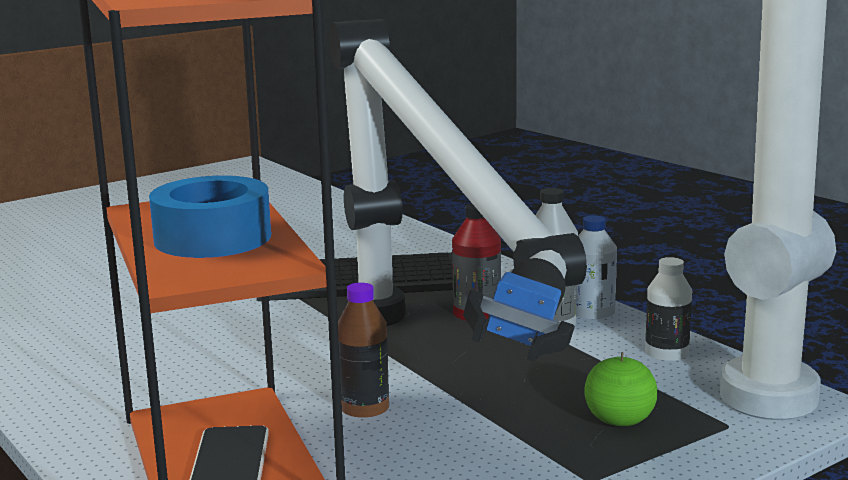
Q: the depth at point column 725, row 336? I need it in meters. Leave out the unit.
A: 3.57
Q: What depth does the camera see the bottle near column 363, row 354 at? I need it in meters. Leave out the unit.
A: 1.34
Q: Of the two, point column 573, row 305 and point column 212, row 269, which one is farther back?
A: point column 573, row 305
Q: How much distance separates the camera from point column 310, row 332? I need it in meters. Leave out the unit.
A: 1.60
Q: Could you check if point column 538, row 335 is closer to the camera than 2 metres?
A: yes
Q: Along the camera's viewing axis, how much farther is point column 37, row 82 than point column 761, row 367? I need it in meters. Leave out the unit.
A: 0.85
